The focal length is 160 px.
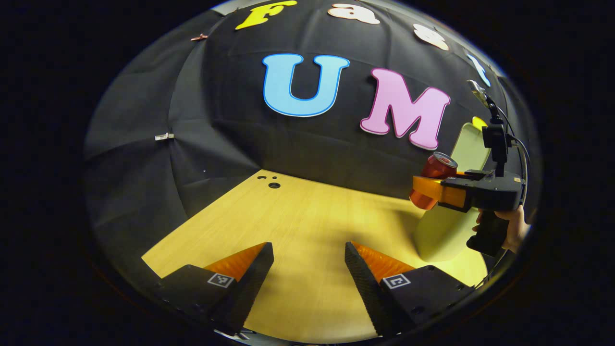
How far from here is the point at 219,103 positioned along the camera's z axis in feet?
1.815

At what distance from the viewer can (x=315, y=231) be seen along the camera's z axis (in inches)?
17.78

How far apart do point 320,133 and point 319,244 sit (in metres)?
0.449

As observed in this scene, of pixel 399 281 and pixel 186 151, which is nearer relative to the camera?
pixel 399 281

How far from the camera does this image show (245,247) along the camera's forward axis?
0.343m

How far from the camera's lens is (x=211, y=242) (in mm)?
324

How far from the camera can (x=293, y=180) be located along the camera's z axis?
760 millimetres

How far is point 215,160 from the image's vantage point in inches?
26.23

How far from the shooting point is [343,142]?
0.581 metres

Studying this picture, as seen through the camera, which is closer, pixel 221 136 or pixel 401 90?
pixel 401 90

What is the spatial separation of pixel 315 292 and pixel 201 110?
35.23 inches

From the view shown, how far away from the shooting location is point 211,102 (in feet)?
1.787

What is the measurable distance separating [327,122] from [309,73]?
0.237m

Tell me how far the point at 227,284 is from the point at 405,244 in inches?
22.04

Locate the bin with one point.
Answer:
(444,230)

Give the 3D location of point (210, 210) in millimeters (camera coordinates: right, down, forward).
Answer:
(-334, 128, 444)

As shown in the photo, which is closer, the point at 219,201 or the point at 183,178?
the point at 219,201

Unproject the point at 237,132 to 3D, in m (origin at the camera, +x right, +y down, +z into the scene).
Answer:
(-0.327, -0.237, 0.631)
